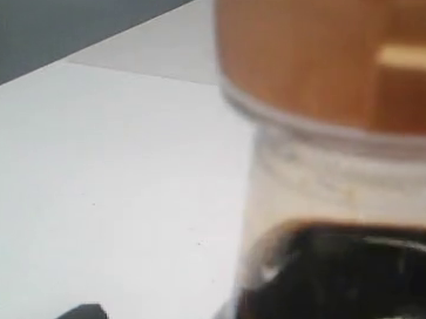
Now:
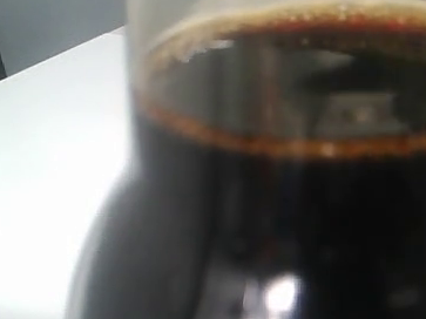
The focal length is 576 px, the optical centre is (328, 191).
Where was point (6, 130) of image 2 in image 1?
out of view
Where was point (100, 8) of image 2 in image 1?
[45, 25]
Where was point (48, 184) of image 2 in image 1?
out of view
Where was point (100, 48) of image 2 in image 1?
[48, 75]
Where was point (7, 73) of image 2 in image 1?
out of view
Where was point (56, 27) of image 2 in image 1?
out of view
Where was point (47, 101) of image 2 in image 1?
out of view
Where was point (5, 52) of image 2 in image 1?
out of view
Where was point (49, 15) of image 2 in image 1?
out of view
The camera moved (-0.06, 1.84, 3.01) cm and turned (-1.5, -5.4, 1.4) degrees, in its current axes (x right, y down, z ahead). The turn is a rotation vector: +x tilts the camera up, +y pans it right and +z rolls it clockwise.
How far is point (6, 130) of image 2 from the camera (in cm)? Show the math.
Same point in image 1: out of view, so can't triangulate
Depth by eye ≈ 48.4 cm
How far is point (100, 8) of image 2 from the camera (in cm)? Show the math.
Same point in image 1: (45, 25)
Lens distortion: small
Corrected for the turn = (45, 25) rotated by (1.5, 5.4, -1.4) degrees = (104, 22)
Parallax in y = 22 − 8 = 14 px
Pixels from centre = 22 − 191 = -169 px
Depth = (focal length × move down − pixels from centre × move ahead) ÷ parallax = (576 × 1.84 − (-169) × 3.01) ÷ 14 = (1059.84 − (-508.69)) ÷ 14 = 1568.53 ÷ 14 = 112.0 cm
